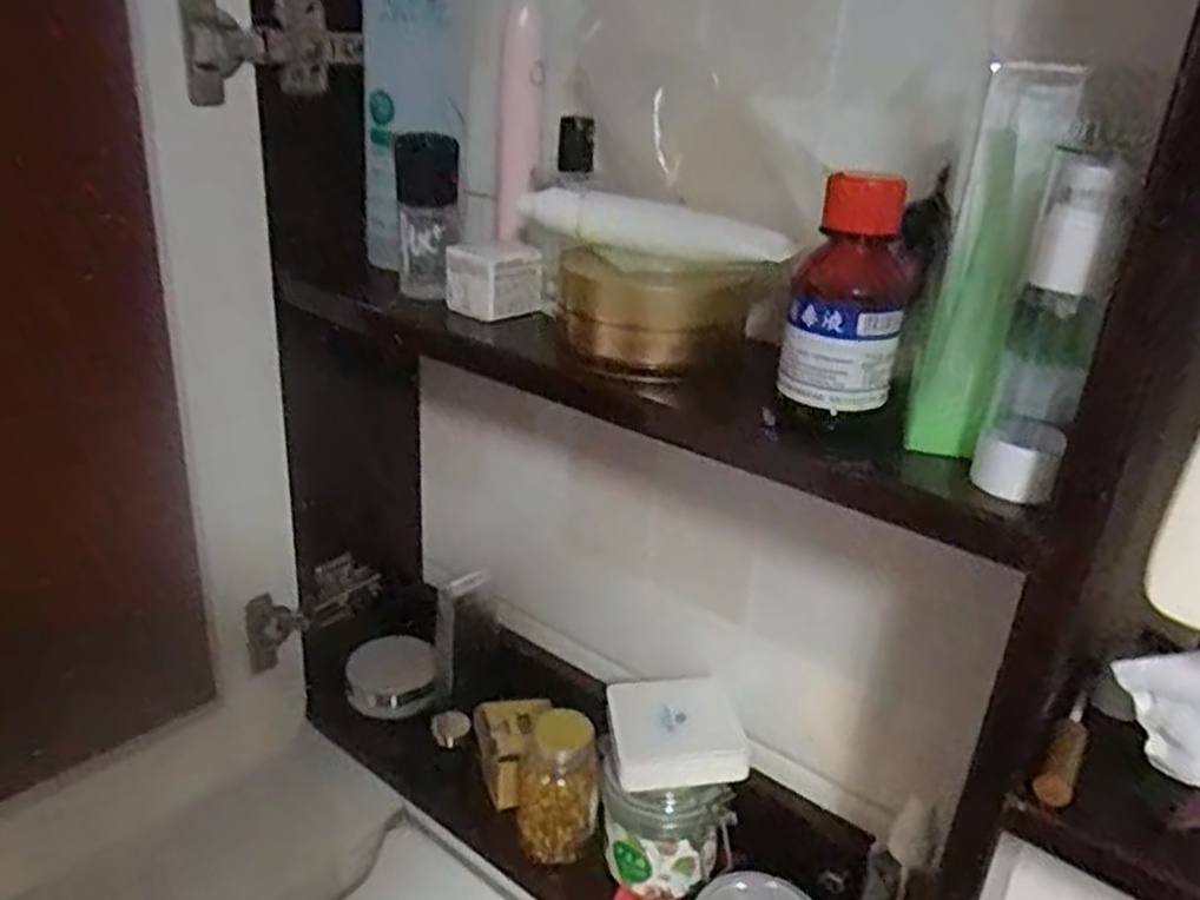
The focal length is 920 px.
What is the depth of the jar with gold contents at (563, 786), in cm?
58.0
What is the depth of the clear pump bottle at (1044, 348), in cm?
31.6
